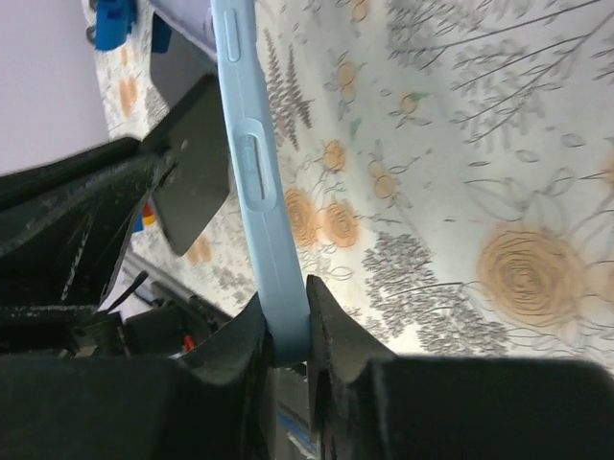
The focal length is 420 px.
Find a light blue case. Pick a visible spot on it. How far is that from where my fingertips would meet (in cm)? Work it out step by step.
Where the fingertips would meet: at (293, 285), depth ≈ 14.9 cm
Light blue case: at (245, 98), depth ≈ 11.4 cm
Forward = object depth - fingertip depth = 11.4 - 14.9 = -3.5 cm
Right of the fingertips ≈ -1.3 cm
Down from the fingertips ≈ -5.6 cm
Distance = √(forward² + right² + down²) = √((-3.5)² + (-1.3)² + (-5.6)²) = 6.7 cm
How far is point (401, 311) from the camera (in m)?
0.22
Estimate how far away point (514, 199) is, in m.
0.16
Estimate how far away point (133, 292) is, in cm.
62.2
